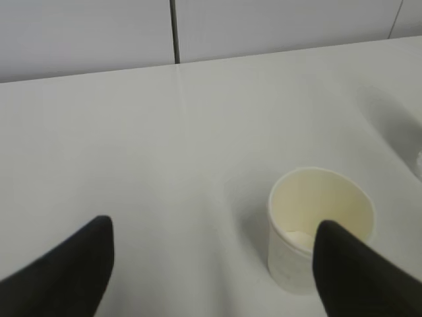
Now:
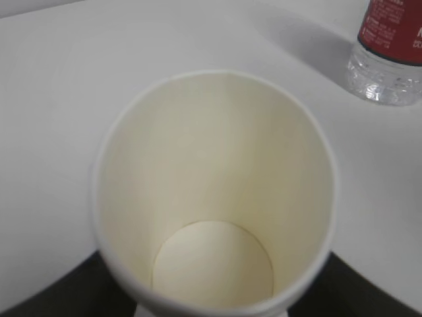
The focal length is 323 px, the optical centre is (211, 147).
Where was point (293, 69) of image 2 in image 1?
[376, 146]
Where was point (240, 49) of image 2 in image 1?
[341, 121]
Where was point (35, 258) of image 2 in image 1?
[209, 225]
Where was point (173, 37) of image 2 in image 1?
[294, 102]
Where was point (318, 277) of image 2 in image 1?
on the gripper
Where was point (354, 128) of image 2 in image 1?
[406, 202]
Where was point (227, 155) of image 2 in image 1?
[318, 204]
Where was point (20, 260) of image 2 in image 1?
[202, 223]
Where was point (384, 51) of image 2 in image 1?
out of view
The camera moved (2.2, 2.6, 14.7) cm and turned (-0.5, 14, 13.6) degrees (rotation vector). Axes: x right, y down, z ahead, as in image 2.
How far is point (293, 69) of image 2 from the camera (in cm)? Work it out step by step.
Match in image 1: (376, 146)
Lens distortion: small
Without the rotation = (376, 146) rotated by (0.5, -14, -13.6) degrees = (282, 117)
Disparity in y = 117 − 69 = 48 px
Pixels from centre = 117 − 147 = -30 px
Depth = (focal length × move down − pixels from centre × move ahead) ÷ disparity = (323 × 2.6 − (-30) × 14.7) ÷ 48 = (839.8 − (-441)) ÷ 48 = 1280.8 ÷ 48 = 26.7 cm
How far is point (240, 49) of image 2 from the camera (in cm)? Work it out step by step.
Match in image 1: (341, 121)
Lens distortion: small
Without the rotation = (341, 121) rotated by (0.5, -14, -13.6) degrees = (247, 101)
Disparity in y = 101 − 49 = 52 px
Pixels from centre = 101 − 147 = -46 px
Depth = (focal length × move down − pixels from centre × move ahead) ÷ disparity = (323 × 2.6 − (-46) × 14.7) ÷ 52 = (839.8 − (-676.2)) ÷ 52 = 1516 ÷ 52 = 29.2 cm
